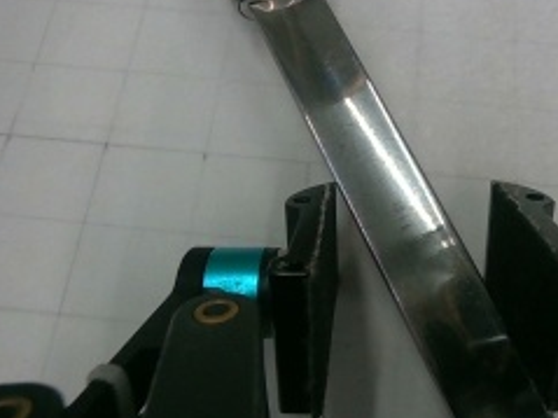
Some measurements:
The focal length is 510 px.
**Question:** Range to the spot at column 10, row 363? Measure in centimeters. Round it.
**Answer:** ~12 centimeters

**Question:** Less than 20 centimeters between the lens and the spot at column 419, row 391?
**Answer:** Yes

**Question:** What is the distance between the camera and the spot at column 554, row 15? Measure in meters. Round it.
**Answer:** ~0.12 meters

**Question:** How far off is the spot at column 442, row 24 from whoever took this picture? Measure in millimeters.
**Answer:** ~123 millimeters

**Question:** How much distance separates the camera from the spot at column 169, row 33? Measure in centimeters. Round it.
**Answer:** ~14 centimeters

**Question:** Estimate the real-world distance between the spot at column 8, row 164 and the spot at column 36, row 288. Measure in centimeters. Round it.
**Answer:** ~3 centimeters

